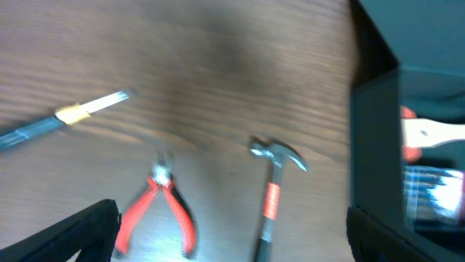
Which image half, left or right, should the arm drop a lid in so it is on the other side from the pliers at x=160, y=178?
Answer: Right.
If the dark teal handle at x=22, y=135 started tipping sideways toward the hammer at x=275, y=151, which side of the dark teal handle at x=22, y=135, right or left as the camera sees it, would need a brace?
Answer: Right.
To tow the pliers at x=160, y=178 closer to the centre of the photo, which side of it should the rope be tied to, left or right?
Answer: Right.
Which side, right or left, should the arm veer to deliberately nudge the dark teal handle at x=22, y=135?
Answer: Left.
